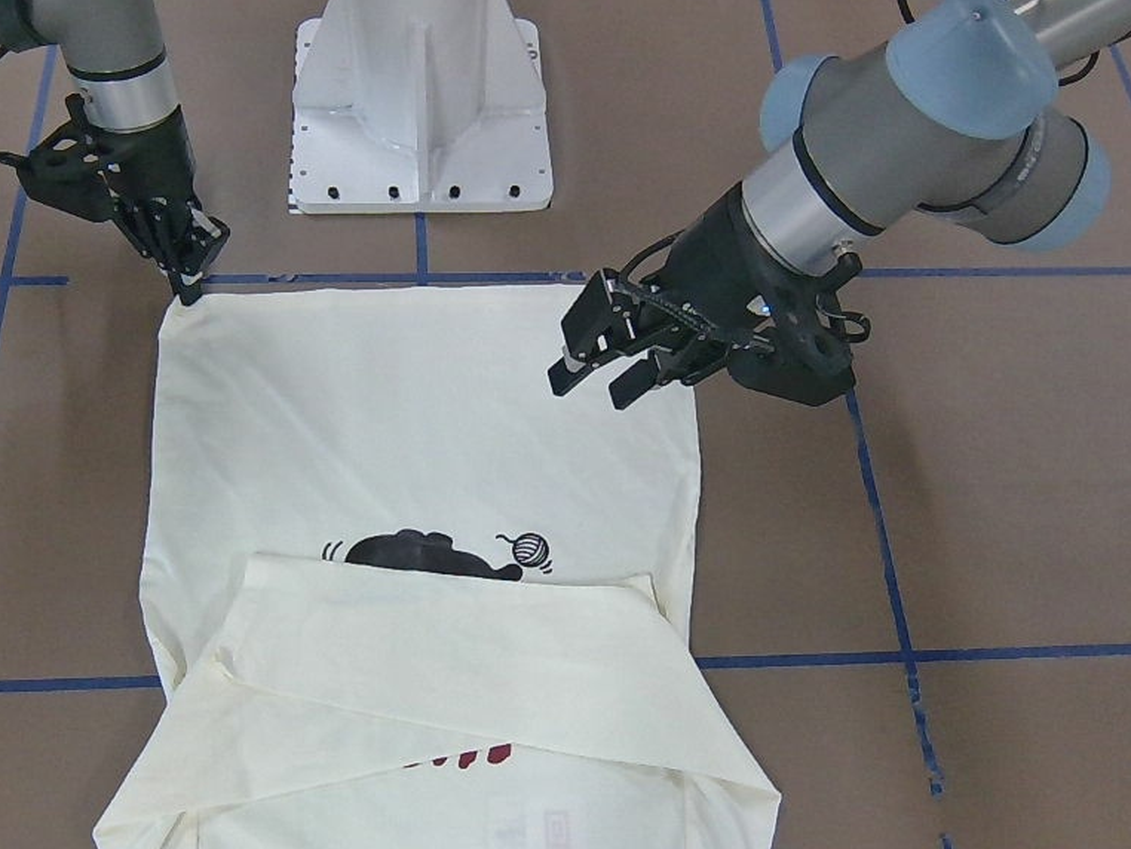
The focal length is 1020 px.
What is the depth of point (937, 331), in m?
1.006
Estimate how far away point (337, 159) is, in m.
1.038
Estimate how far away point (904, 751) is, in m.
0.821
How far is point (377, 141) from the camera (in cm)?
104.3
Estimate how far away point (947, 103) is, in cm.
49.8
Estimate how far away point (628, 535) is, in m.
0.891
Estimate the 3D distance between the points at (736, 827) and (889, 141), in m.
0.493
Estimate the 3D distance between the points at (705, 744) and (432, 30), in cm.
66.3
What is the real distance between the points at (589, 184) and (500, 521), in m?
0.404
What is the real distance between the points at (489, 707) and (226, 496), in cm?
29.2
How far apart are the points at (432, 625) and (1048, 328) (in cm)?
68.2
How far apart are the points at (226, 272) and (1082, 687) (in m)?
0.850
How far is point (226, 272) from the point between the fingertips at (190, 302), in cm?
5.0
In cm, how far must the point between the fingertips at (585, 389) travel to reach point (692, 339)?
9.3
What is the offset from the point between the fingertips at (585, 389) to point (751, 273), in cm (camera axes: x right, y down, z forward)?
8.4, -4.6, -13.9
